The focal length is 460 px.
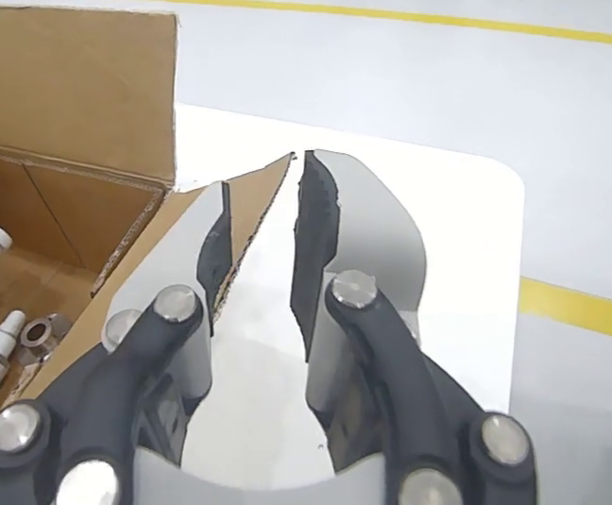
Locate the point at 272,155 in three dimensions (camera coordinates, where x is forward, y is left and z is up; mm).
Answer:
(580, 48, 124)

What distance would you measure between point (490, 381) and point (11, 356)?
42.8 centimetres

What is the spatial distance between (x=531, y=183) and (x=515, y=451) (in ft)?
4.749

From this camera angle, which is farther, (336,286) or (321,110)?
(321,110)

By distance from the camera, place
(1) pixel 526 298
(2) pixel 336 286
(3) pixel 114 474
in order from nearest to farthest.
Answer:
(3) pixel 114 474
(2) pixel 336 286
(1) pixel 526 298

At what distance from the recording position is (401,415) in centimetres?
7.0

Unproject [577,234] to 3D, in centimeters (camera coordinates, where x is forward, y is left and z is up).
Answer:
(124.0, -71.6, 4.4)

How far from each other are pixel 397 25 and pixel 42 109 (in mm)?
1987

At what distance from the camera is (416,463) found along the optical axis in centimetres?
6.6

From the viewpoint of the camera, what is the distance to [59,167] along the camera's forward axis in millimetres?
350

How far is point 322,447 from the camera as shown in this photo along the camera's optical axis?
0.372 meters

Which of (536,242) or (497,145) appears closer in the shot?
(536,242)

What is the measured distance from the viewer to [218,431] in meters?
0.381

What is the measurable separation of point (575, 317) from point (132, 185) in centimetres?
109.4

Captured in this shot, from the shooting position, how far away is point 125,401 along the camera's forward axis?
0.067 meters

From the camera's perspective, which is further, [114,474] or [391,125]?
[391,125]

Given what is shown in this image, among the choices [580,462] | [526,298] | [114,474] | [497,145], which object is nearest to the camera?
[114,474]

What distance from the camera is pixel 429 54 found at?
71.29 inches

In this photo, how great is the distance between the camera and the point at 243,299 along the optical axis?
453 mm

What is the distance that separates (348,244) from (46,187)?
370 millimetres

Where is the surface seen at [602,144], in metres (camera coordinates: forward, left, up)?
(1.448, -0.939, 0.337)

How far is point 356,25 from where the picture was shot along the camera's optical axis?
199.5 centimetres

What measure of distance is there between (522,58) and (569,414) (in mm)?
1386
